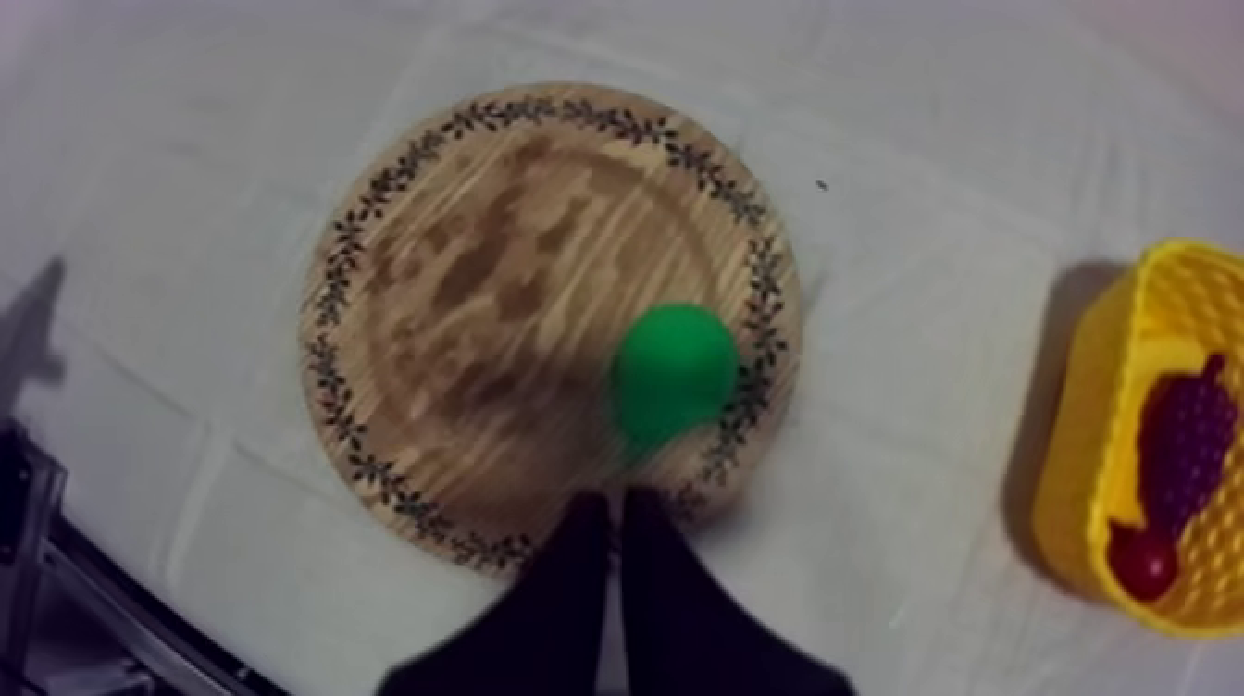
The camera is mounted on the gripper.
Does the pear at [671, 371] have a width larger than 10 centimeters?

no

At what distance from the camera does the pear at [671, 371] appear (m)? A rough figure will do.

0.36 meters

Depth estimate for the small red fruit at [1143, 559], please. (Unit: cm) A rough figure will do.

35 centimeters

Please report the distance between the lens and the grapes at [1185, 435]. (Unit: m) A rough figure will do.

0.36 meters

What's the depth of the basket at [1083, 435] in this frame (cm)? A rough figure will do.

33 centimeters

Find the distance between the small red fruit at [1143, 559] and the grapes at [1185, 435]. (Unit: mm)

83 millimeters

